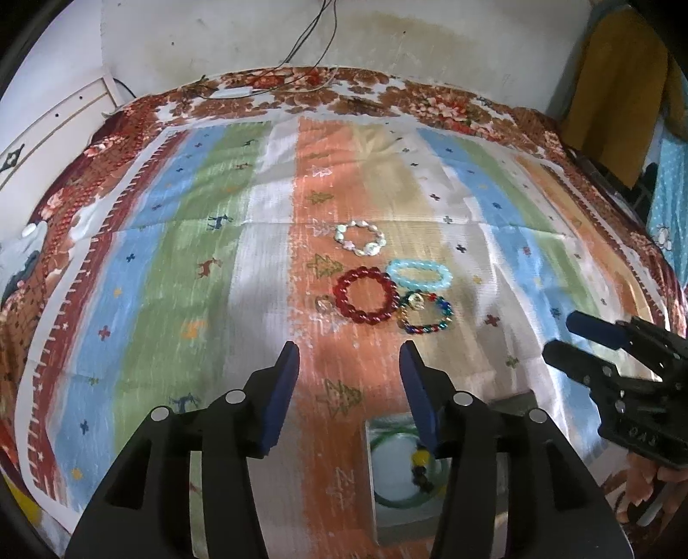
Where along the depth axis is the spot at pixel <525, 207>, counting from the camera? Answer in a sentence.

The spot at pixel <525, 207> is at a depth of 18.2 in.

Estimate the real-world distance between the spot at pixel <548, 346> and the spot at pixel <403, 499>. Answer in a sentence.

The 3D distance between the spot at pixel <548, 346> and the spot at pixel <403, 499> comes to 6.3 in.

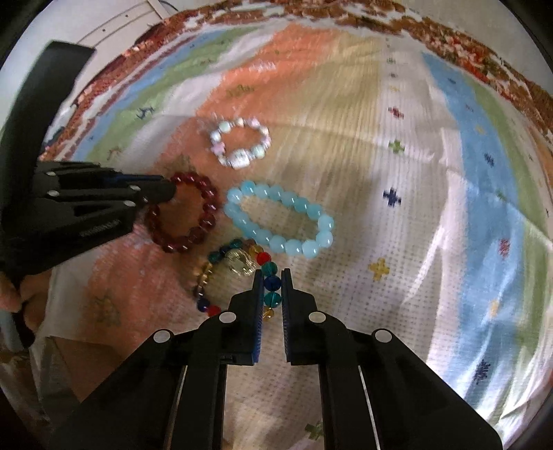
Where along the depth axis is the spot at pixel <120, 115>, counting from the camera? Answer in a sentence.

The spot at pixel <120, 115> is at a depth of 10.3 in.

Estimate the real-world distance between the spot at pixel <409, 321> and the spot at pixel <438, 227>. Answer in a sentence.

The 3D distance between the spot at pixel <409, 321> and the spot at pixel <438, 227> comes to 3.0 in.

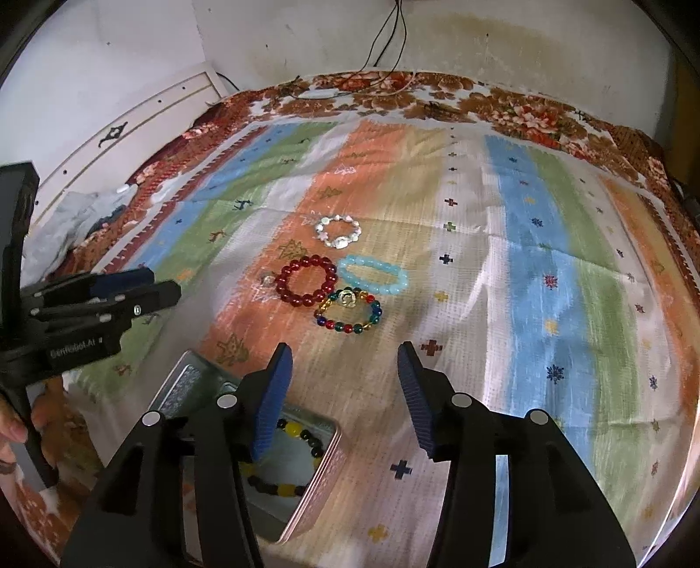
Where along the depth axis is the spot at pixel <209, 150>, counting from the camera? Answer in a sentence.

The spot at pixel <209, 150> is at a depth of 25.4 in.

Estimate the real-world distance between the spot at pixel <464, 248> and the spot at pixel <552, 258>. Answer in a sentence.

The 3D distance between the spot at pixel <464, 248> and the spot at pixel <552, 258> comes to 5.2 in.

